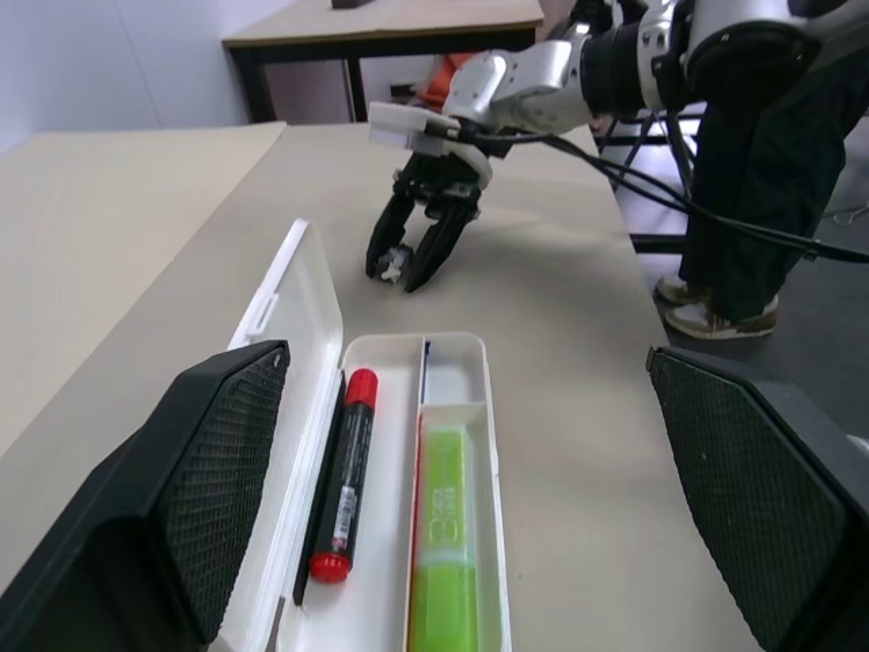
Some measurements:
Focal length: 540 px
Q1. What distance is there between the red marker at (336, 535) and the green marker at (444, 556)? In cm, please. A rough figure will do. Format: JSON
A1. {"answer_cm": 5}

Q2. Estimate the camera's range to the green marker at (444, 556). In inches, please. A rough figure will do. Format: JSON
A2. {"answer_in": 9}

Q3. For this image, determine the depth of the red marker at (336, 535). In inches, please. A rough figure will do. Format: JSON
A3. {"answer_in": 9}

